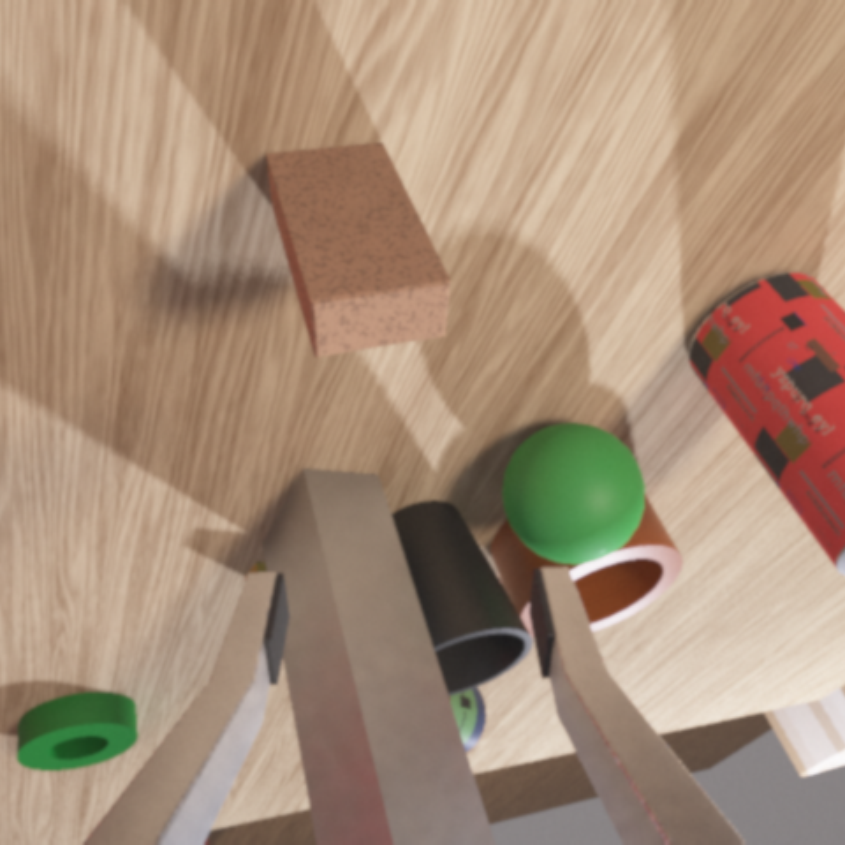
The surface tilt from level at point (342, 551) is 90 degrees.
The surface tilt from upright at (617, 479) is 27 degrees.
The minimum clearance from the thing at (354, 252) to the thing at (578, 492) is 14 centimeters.
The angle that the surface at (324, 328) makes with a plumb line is 88 degrees.
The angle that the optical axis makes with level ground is 38 degrees.
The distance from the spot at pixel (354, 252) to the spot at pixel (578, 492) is 17 centimeters.
